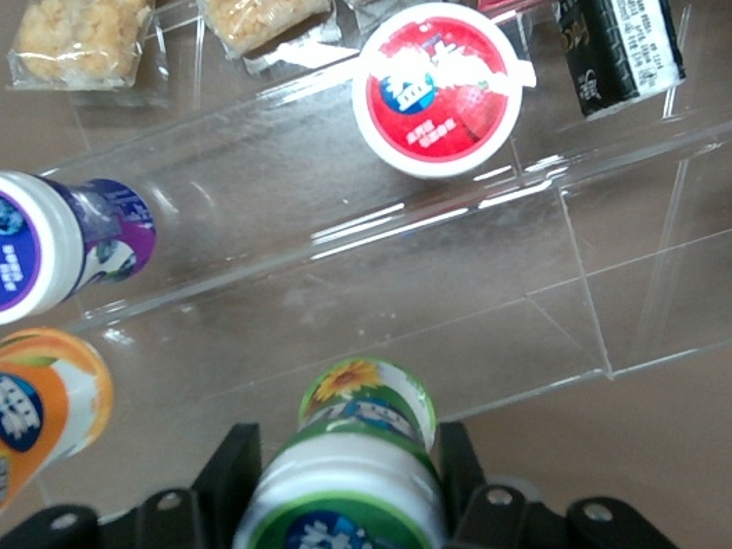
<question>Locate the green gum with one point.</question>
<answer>(343, 509)</answer>
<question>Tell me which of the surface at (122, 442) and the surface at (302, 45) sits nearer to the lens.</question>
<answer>the surface at (122, 442)</answer>
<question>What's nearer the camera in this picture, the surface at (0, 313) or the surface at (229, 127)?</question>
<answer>the surface at (0, 313)</answer>
